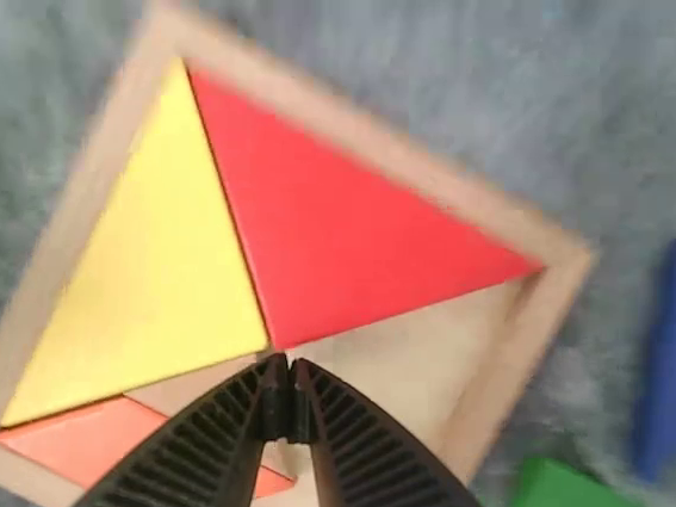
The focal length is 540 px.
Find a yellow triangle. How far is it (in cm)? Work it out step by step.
Position in the image: (155, 304)
Edges: (89, 242), (263, 328)
Size in pixels = √((263 − 89)² + (328 − 242)²) = 194 px
Actual size ≈ 4.8 cm
Depth = focal length × actual size / size in pixels = 540 × 4.8 / 194 = 13.4 cm
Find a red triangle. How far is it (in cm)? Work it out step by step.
Position in the image: (346, 251)
Edges: (270, 335), (366, 167)
Size in pixels = √((366 − 270)² + (335 − 167)²) = 193 px
Actual size ≈ 4.8 cm
Depth = focal length × actual size / size in pixels = 540 × 4.8 / 193 = 13.4 cm
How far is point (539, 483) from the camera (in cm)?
14.0
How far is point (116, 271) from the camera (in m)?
0.134
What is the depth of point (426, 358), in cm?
14.2
